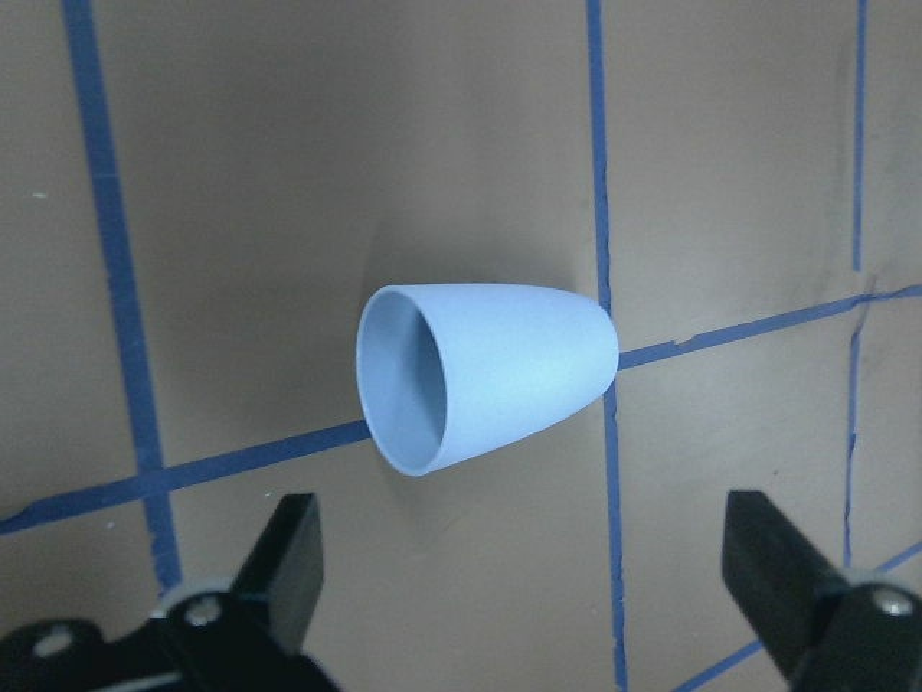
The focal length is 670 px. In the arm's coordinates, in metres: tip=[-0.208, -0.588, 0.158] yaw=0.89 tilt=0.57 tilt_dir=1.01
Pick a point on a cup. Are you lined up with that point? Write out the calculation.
Cup: at (468, 368)
Spot straight below the gripper: (305, 389)
Offset right in the picture ≈ 0.041 m
Offset up in the picture ≈ 0.016 m
Picture right, in the arm's axes = (cos(yaw), sin(yaw)) = (cos(0.89), sin(0.89)) = (0.629, 0.777)
Picture up, in the arm's axes = (-sin(yaw), cos(yaw)) = (-0.777, 0.629)
Move = offset right × picture right + offset up × picture up = 0.041 × (0.629, 0.777) + 0.016 × (-0.777, 0.629) = (0.013, 0.042) m
Goal = tip + move = (-0.208, -0.588) + (0.013, 0.042) = (-0.195, -0.546) m
Distance to move = √(0.013² + 0.042²) = 0.044 m
Lined up (within 0.02 m)? 0.044 ≥ 0.02, so no
